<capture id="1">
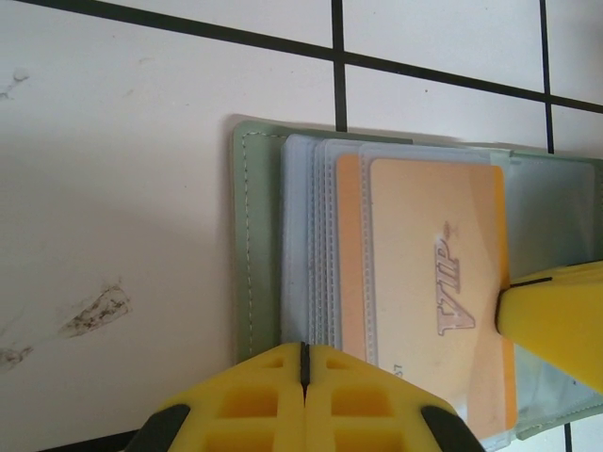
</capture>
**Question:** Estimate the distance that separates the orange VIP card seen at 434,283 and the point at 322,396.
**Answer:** 2.3 in

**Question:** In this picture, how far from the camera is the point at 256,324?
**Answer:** 3.7 in

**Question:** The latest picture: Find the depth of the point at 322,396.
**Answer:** 2.6 in

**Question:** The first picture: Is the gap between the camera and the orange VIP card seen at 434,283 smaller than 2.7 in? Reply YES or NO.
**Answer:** NO

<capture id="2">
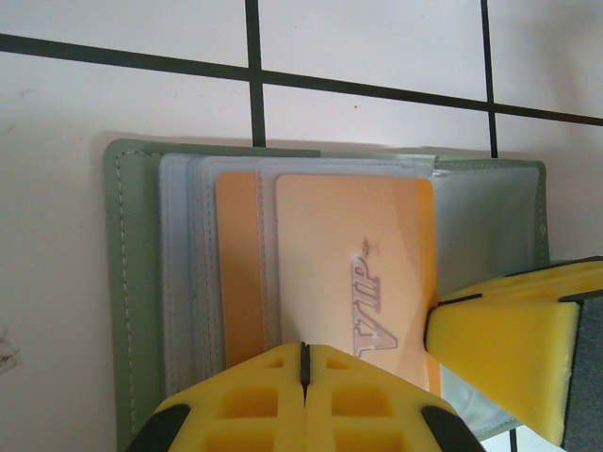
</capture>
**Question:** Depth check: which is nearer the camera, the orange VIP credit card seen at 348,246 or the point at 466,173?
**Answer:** the orange VIP credit card seen at 348,246

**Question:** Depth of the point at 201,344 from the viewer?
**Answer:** 3.6 in

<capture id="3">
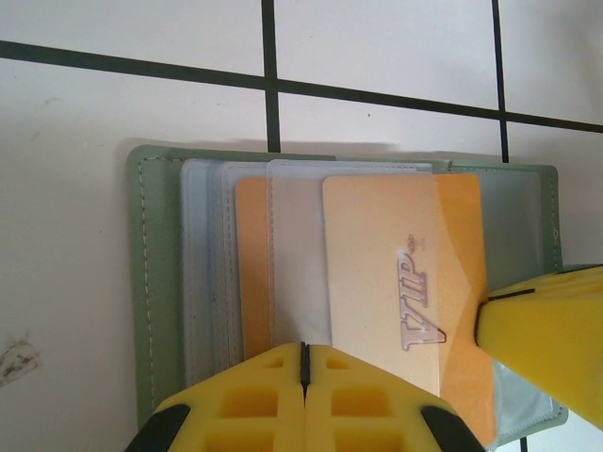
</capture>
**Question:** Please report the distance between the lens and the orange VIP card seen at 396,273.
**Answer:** 4.2 in

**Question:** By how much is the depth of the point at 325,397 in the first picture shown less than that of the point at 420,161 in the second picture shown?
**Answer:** 2.4 in

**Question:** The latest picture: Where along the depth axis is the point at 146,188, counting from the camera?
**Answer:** 3.6 in

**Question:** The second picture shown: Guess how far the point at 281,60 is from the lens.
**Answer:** 4.3 in

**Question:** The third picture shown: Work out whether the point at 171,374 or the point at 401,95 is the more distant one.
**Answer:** the point at 401,95

